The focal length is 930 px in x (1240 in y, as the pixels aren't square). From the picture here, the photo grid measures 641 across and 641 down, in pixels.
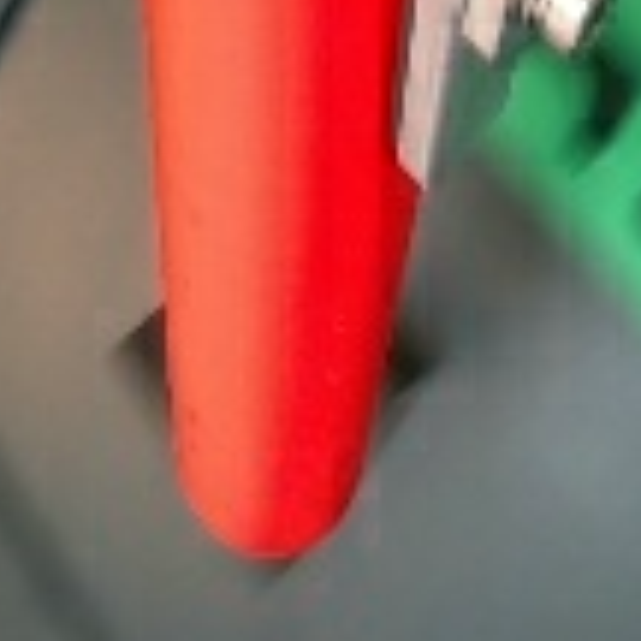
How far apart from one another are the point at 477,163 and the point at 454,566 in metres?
0.145

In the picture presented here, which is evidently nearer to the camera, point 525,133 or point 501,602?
point 525,133

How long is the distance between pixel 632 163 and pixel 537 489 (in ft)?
0.423

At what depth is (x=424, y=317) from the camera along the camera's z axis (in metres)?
0.457

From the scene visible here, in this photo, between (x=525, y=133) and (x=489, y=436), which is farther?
(x=489, y=436)

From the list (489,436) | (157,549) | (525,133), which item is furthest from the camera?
(157,549)

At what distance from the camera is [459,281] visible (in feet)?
1.477

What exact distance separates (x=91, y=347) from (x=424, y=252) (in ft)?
0.647

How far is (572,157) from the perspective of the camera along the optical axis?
380mm

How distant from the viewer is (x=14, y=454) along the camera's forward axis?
1.802 ft

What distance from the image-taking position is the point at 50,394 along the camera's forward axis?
538mm

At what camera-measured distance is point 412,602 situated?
0.468m

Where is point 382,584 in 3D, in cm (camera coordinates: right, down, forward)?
(3.0, 9.6, 47.2)

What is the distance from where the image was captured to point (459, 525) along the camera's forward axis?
45.7 centimetres

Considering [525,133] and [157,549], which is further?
[157,549]

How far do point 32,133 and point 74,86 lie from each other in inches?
1.40

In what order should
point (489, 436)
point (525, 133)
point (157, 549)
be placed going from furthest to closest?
point (157, 549) → point (489, 436) → point (525, 133)

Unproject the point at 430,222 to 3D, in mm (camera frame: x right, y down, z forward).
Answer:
(53, -37, 453)

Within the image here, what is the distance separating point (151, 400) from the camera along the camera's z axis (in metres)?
0.475

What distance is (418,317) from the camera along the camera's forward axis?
459 millimetres

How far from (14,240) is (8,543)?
131 mm

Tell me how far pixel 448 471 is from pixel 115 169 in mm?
220

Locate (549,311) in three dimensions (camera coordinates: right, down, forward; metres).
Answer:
(0.105, -0.004, 0.436)
